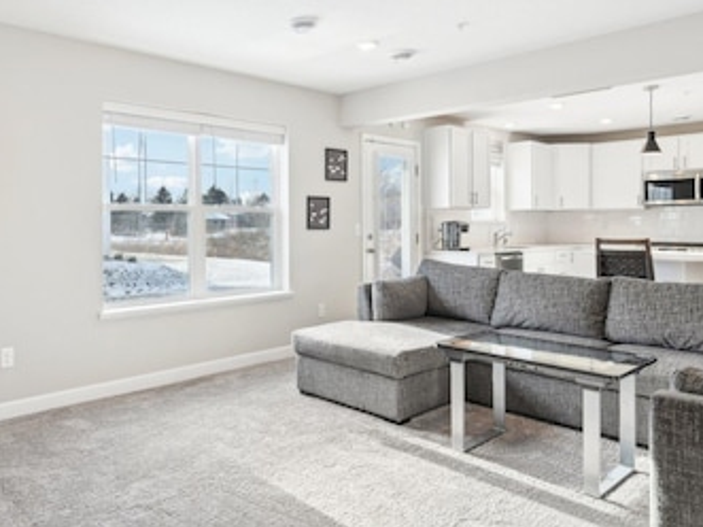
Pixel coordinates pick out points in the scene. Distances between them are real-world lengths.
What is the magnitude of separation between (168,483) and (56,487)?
0.51 metres

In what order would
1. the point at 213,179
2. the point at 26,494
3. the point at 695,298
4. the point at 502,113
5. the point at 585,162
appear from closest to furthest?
1. the point at 26,494
2. the point at 695,298
3. the point at 213,179
4. the point at 502,113
5. the point at 585,162

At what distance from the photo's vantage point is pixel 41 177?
336 centimetres

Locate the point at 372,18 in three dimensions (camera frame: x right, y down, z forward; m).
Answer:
(0.11, -1.48, 3.48)

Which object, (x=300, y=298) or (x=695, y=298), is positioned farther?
(x=300, y=298)

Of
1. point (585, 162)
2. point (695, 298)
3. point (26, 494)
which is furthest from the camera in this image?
point (585, 162)

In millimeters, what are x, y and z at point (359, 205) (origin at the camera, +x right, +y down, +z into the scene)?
(37, -596, 5899)

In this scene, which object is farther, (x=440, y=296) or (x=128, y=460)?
(x=440, y=296)

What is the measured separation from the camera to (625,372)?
3029 millimetres

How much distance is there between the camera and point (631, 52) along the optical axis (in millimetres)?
4058

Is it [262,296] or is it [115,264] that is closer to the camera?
[115,264]

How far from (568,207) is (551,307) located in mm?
4408

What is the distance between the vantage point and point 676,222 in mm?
8173

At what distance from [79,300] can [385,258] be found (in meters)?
3.52

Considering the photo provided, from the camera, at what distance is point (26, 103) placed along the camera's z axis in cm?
325

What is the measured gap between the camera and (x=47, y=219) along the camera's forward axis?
342 centimetres

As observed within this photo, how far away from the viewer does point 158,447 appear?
304 cm

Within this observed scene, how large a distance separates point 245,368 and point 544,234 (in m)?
5.57

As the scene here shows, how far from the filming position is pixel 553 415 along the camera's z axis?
3773 mm

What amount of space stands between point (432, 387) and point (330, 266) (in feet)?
6.58

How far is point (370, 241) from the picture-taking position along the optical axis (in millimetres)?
6147

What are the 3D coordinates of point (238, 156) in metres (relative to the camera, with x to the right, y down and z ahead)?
(-0.97, -0.91, 4.77)

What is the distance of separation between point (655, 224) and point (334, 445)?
6543 millimetres
